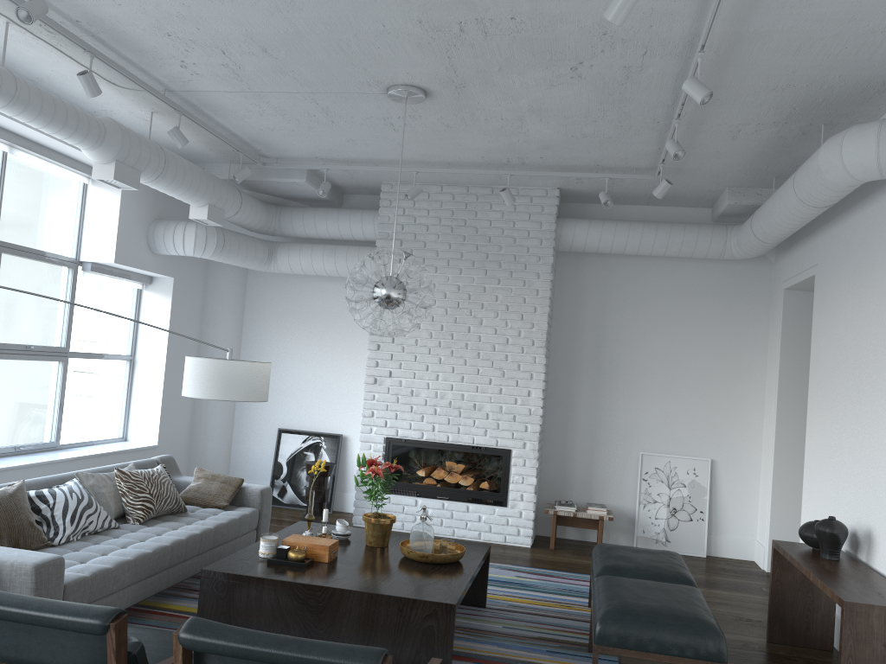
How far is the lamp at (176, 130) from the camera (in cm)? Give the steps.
Edges: (179, 114), (186, 144)
Actual size ≈ 21.1 cm
Apparent size = √((186 − 179)² + (144 − 114)²) = 31 px
Focal length ≈ 770 px
Depth = focal length × actual size / apparent size = 770 × 21.1 / 31 = 524.1 cm
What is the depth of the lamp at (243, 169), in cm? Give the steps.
Edges: (240, 154), (252, 173)
Actual size ≈ 17.9 cm
Apparent size = √((252 − 240)² + (173 − 154)²) = 22 px
Depth = focal length × actual size / apparent size = 770 × 17.9 / 22 = 626.5 cm
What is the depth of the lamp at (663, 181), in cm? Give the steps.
Edges: (663, 161), (653, 196)
Actual size ≈ 26.8 cm
Apparent size = √((663 − 653)² + (196 − 161)²) = 36 px
Depth = focal length × actual size / apparent size = 770 × 26.8 / 36 = 573.2 cm
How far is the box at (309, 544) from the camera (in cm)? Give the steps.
Edges: (281, 543), (338, 548)
Actual size ≈ 31.6 cm
Apparent size = √((338 − 281)² + (548 − 543)²) = 57 px
Depth = focal length × actual size / apparent size = 770 × 31.6 / 57 = 426.9 cm
